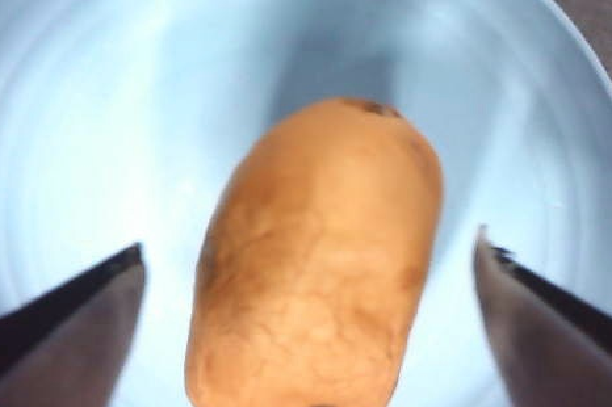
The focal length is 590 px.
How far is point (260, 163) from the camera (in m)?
0.132
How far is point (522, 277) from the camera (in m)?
0.113
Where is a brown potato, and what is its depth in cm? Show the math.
Position in the image: (311, 269)
Endpoints: (204, 248), (415, 307)
Span in the image = √((415 − 204)² + (307 − 248)²) = 219 px
Real span ≈ 4.9 cm
Distance from the camera = focal length × real span ÷ span in the image = 590 × 4.9 ÷ 219 = 13.2 cm
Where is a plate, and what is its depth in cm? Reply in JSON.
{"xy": [89, 103], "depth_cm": 16.9}
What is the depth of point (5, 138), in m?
0.168
